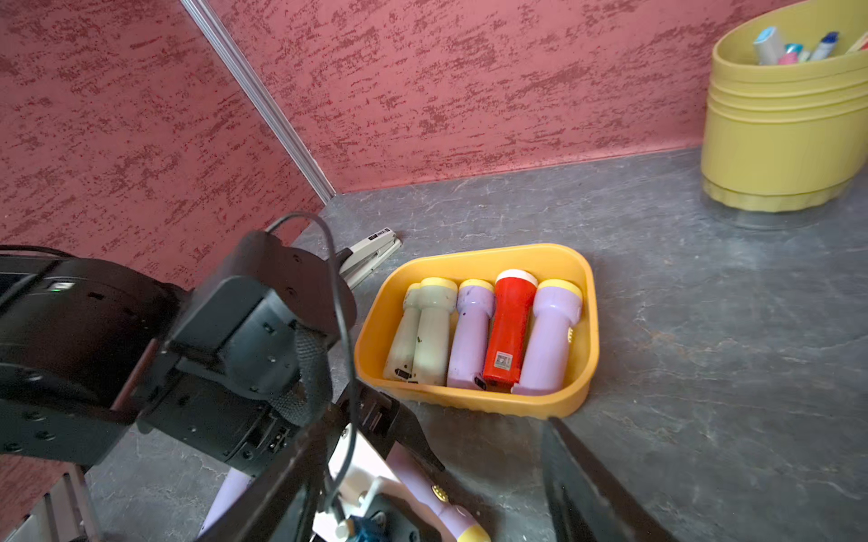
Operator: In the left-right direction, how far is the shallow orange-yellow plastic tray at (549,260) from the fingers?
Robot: Best guess: 12.9 centimeters right.
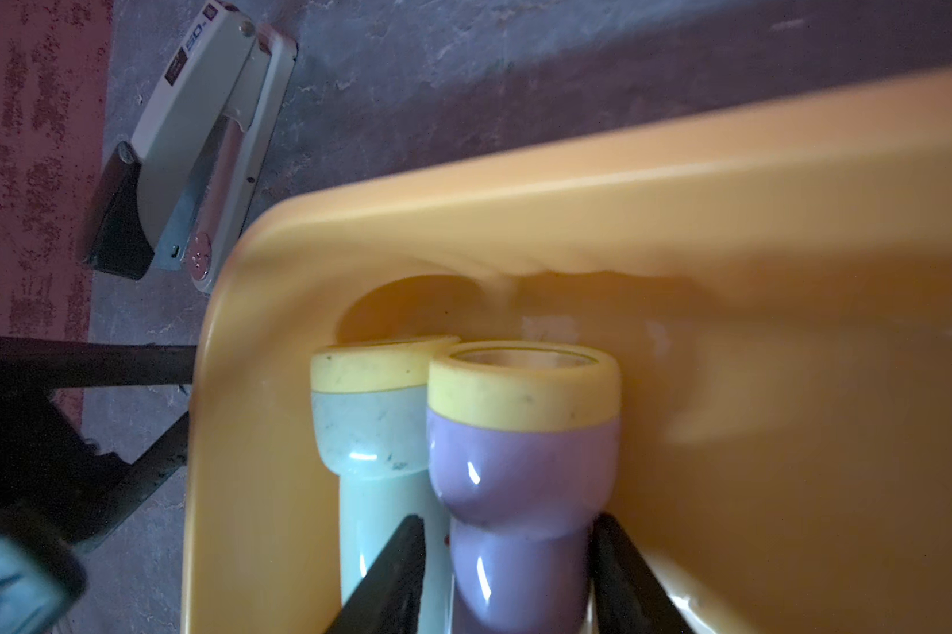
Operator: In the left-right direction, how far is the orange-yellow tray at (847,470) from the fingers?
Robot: Best guess: 7.0 centimeters right.
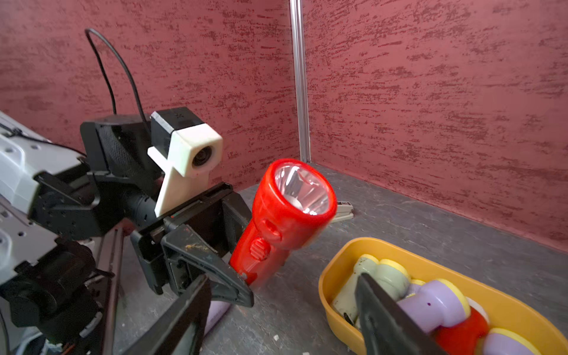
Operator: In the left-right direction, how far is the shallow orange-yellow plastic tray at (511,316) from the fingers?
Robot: Best guess: 28.6 centimeters right.
